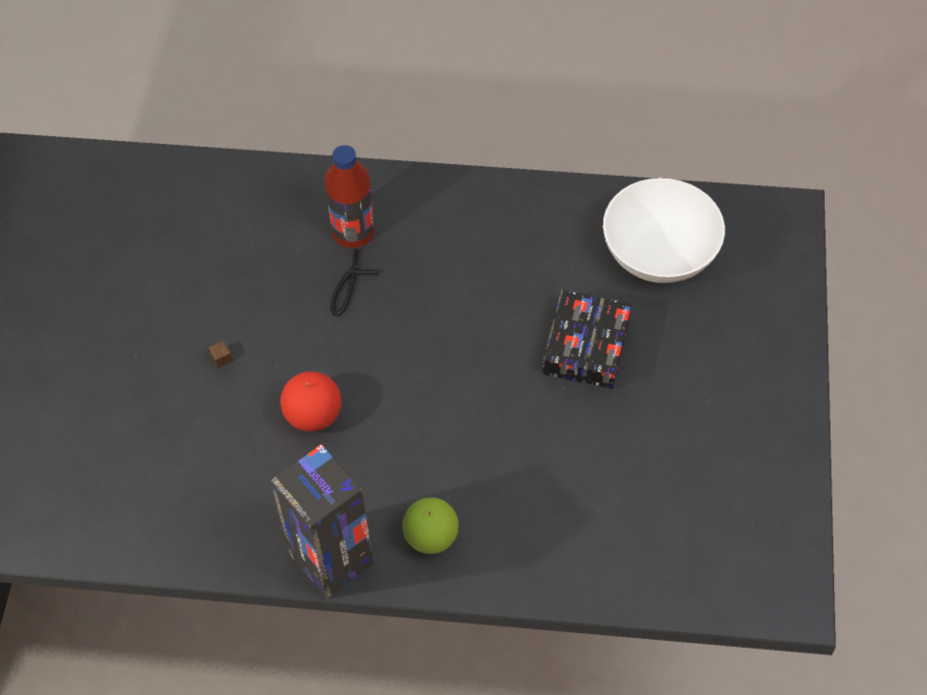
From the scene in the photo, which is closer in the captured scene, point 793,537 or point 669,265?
point 793,537

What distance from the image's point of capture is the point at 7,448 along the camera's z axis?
2002 millimetres

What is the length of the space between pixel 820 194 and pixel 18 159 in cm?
113.0

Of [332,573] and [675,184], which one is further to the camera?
[675,184]

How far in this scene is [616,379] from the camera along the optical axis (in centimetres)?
204.3

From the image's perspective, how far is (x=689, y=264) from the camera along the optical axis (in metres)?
2.124

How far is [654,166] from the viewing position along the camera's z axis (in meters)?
3.202

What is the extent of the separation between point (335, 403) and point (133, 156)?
0.534 metres

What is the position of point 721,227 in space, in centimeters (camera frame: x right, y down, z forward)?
(34.3, -15.9, 209.5)

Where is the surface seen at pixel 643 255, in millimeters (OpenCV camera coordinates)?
(244, -125, 2139)

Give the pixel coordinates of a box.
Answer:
(323,520)

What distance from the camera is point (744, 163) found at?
3203 mm

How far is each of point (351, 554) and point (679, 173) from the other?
157.6 cm

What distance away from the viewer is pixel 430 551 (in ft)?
6.192

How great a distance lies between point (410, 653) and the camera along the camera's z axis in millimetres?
2670

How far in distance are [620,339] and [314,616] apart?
3.096 ft

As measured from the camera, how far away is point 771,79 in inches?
130.61

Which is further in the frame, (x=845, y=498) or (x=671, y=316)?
(x=845, y=498)
